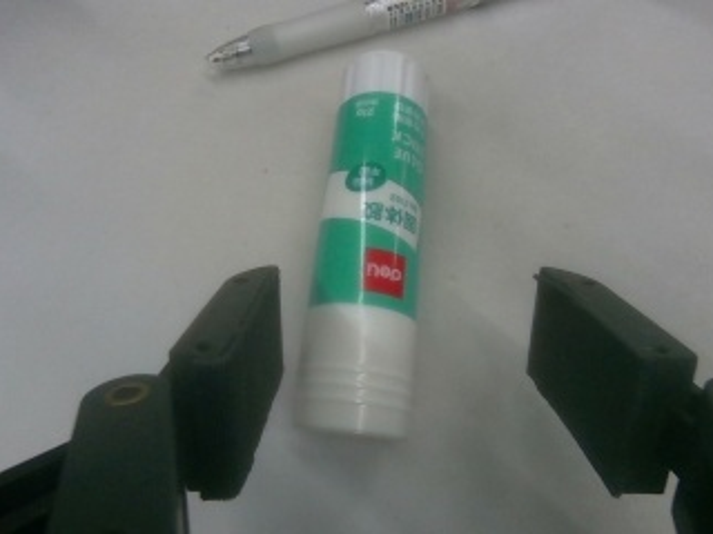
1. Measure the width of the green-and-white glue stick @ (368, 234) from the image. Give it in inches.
Approx. 0.9 inches.
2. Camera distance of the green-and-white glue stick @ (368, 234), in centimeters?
Approx. 10.6 centimeters.
